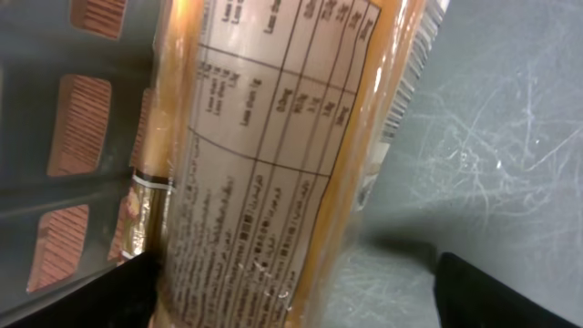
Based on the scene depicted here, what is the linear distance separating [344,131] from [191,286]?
0.177 feet

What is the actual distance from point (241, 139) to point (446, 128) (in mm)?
67

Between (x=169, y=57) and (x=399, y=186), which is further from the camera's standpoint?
(x=399, y=186)

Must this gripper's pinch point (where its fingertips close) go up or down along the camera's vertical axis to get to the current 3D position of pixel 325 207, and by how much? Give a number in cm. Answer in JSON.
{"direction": "up", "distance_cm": 2.4}

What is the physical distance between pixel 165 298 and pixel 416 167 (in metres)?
0.086

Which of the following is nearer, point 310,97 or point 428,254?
point 310,97

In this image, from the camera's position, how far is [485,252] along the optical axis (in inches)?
3.77

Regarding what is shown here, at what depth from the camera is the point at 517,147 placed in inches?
3.48

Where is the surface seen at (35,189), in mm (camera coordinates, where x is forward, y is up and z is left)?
(69, -6, 61)

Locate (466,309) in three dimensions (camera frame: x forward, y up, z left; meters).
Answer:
(0.073, -0.036, -0.043)

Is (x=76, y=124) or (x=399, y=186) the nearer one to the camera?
(x=76, y=124)

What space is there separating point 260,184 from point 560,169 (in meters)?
0.089

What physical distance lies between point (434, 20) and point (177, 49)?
7.2cm

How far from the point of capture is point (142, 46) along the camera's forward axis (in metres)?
0.078

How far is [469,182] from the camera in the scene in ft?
0.307

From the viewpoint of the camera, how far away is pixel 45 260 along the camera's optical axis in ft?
0.255

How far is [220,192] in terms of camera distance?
0.067m

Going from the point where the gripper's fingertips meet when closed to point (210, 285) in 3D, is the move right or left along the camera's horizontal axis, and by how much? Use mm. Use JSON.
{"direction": "left", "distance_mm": 19}

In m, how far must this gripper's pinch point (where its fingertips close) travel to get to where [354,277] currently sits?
0.029

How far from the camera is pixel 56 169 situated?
2.81 inches

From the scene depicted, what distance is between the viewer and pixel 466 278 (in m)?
0.078

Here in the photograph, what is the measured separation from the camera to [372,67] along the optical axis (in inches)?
2.52

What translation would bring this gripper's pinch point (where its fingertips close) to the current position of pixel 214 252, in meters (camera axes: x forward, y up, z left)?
(-0.025, 0.013, 0.018)

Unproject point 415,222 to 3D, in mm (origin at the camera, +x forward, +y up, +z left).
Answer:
(100, -20, -42)

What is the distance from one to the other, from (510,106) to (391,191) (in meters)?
0.043
